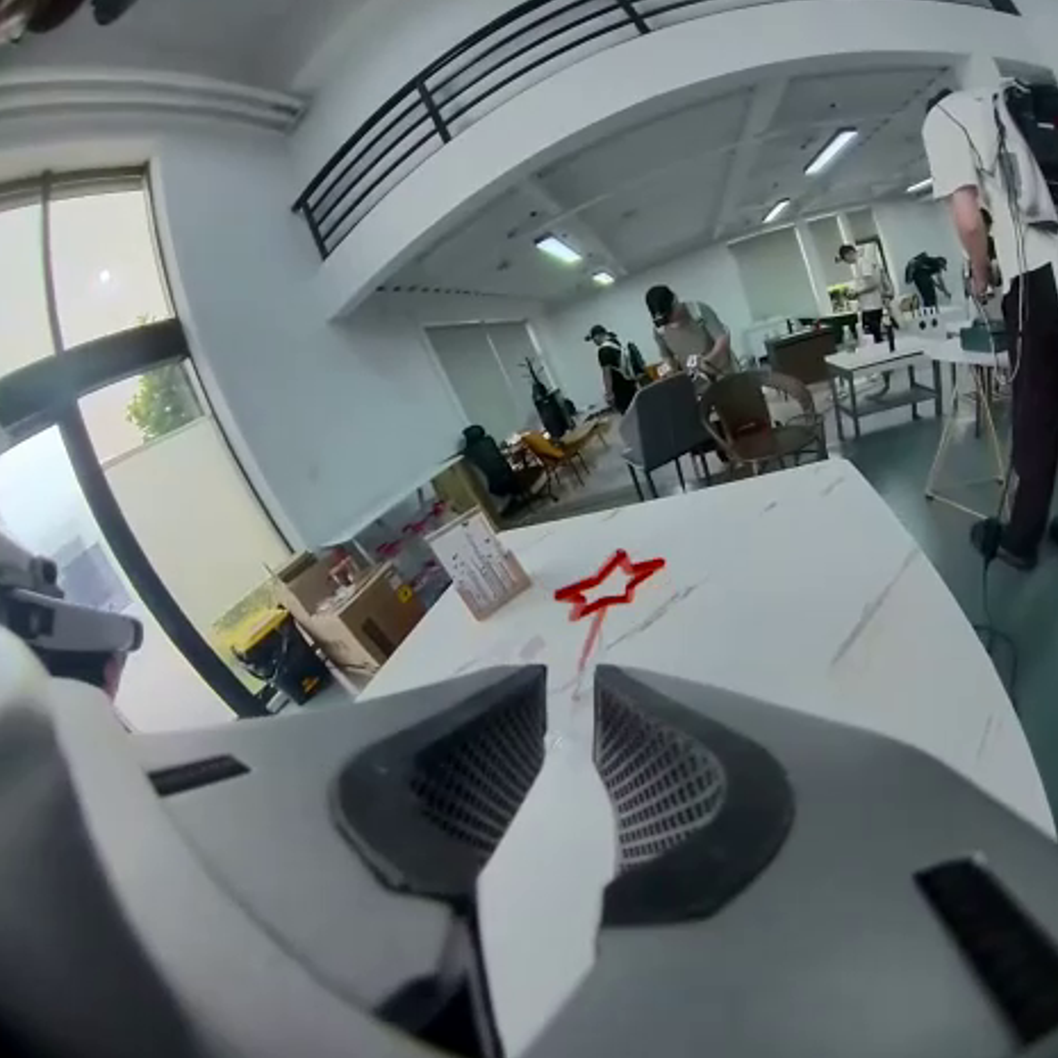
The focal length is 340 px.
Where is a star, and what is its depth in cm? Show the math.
Position in the image: (638, 569)
Edges: (571, 610), (647, 560)
Size in pixels = √((647 − 571)² + (610 − 560)²) = 91 px
Real size ≈ 12.3 cm
Distance = focal length × real size / size in pixels = 340 × 12.3 / 91 = 46.0 cm
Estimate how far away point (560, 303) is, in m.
4.957
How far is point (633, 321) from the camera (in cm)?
507.4
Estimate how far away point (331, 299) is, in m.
2.321
